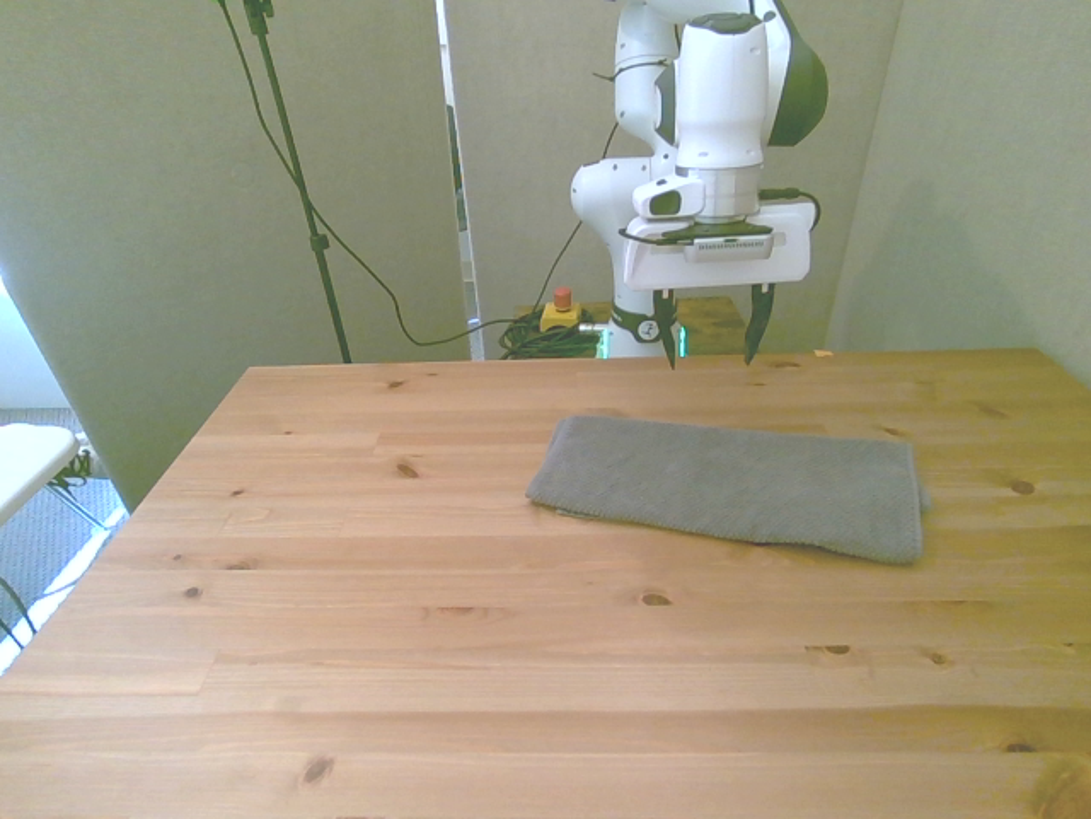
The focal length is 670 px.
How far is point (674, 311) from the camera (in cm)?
74.1
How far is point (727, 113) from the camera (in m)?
0.62
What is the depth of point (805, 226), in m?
0.69
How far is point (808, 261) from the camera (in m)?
0.70
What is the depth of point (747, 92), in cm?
61.0
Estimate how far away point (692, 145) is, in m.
0.65
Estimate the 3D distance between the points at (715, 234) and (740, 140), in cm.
9.7
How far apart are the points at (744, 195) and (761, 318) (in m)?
0.15
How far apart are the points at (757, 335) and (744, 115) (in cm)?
23.9
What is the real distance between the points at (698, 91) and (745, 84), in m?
0.04
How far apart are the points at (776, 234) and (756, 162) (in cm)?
8.4
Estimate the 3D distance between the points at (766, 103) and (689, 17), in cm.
27.1
